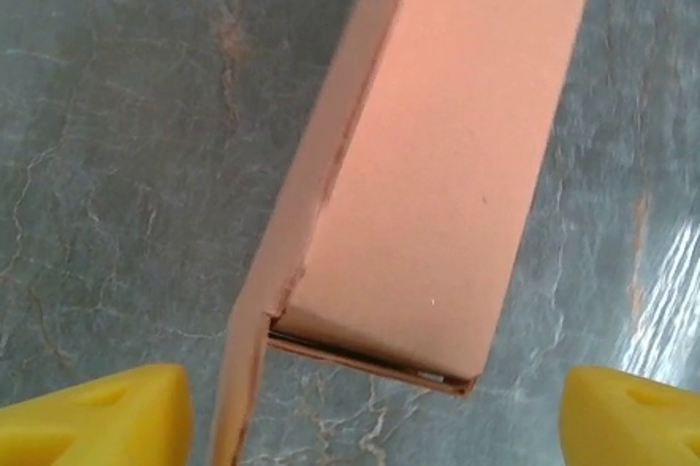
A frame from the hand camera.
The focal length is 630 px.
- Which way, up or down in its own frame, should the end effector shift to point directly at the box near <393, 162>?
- up
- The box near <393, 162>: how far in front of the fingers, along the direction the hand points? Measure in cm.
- 3.8 centimeters
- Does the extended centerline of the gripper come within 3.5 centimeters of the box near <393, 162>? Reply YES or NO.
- YES
